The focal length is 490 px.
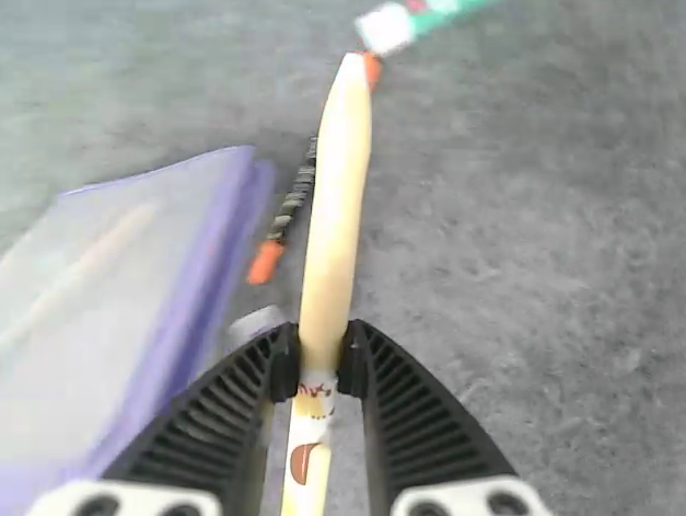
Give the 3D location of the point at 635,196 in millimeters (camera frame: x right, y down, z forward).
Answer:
(154, -32, 258)

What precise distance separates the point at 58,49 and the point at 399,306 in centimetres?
25.3

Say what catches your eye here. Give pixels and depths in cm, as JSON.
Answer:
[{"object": "cream pen", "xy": [333, 204], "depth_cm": 11.5}]

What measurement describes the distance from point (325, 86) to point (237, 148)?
0.199 ft

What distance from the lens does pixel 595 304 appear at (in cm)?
26.2

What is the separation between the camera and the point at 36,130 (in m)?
0.303

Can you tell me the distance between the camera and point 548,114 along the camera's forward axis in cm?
26.2

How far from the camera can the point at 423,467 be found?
0.084 m

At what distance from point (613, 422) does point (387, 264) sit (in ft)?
0.484

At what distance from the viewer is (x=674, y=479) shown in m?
0.256

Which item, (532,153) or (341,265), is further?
(532,153)

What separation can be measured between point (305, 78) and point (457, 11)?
0.088m

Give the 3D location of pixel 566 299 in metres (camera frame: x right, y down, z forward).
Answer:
(0.121, 0.022, 0.264)

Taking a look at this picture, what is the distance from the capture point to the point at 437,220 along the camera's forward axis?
272 mm

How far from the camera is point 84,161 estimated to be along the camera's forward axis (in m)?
0.300

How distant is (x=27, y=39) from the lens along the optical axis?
30.1 centimetres

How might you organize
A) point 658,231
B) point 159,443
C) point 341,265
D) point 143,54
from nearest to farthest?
point 159,443 < point 341,265 < point 658,231 < point 143,54
